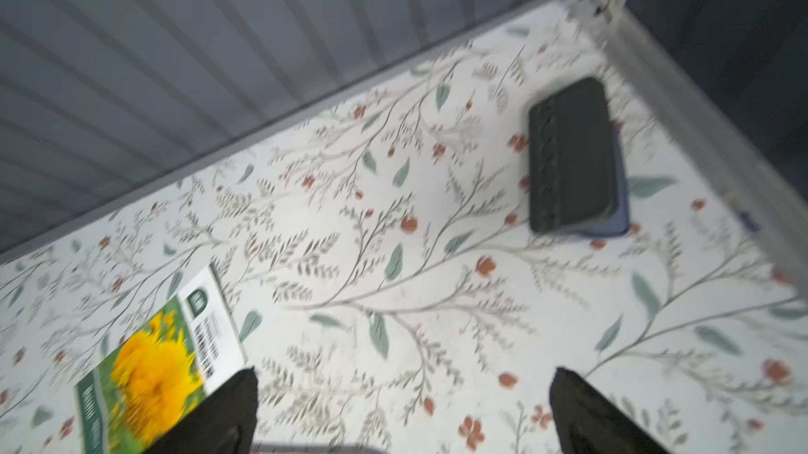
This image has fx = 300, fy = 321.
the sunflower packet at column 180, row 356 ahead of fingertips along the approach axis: 13.6 cm.
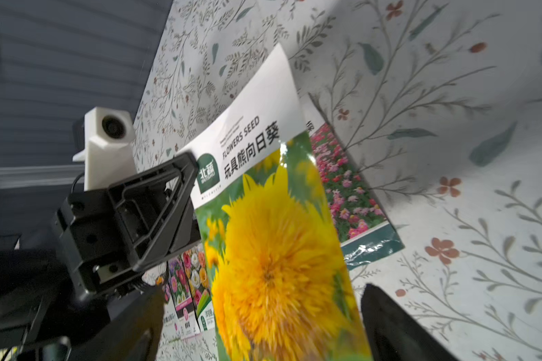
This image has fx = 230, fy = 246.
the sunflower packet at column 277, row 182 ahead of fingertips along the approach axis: 3.2 cm.
